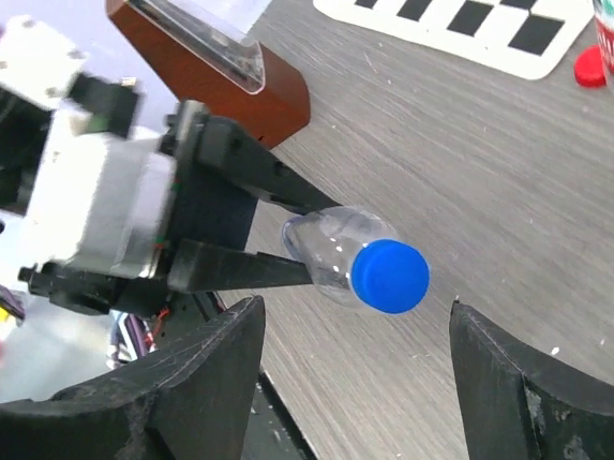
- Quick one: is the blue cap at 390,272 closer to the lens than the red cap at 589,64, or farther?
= closer
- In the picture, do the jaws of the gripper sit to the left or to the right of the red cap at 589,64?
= left
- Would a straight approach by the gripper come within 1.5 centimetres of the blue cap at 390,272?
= no
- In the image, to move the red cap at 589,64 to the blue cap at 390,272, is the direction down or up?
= down
